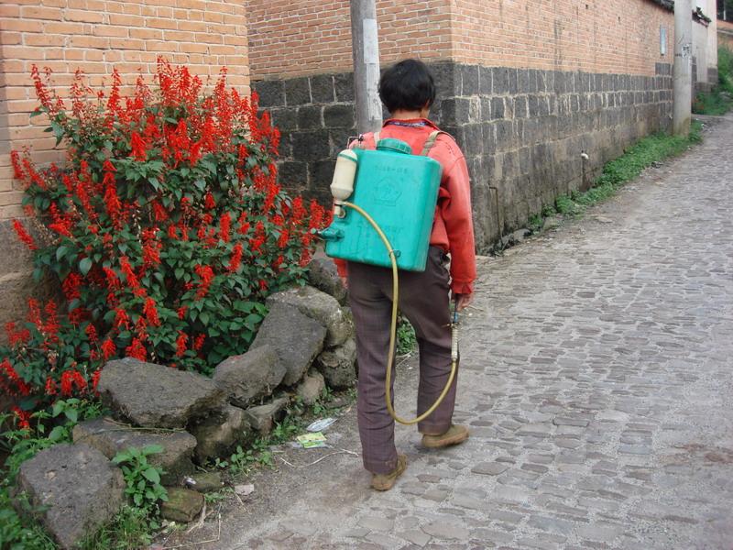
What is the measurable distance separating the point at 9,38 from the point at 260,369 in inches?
92.4

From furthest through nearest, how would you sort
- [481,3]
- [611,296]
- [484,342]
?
[481,3], [611,296], [484,342]

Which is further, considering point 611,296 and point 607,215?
point 607,215

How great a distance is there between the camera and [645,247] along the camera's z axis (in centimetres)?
938

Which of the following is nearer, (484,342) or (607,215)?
(484,342)

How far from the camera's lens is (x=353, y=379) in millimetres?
5289

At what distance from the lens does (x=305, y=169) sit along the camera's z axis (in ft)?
33.2

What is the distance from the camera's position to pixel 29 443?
4.07m

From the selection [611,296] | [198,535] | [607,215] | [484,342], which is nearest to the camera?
[198,535]

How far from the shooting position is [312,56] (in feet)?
31.9

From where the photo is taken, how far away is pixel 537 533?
3.42 m

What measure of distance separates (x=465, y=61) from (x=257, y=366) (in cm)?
530

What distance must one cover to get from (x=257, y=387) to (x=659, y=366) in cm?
278

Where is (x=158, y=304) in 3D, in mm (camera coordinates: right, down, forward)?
(-1198, 171, 4609)

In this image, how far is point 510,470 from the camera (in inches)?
159

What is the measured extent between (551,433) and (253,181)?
256cm

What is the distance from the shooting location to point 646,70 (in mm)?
18000

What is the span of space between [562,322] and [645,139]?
1234 cm

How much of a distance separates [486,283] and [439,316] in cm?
419

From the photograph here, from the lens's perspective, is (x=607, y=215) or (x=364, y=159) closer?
(x=364, y=159)

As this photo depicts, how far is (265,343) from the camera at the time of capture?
4.92 m

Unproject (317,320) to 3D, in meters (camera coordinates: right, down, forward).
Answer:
(-0.32, 0.29, 5.21)

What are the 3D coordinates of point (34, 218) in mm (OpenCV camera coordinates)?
(-1925, -327, 4648)
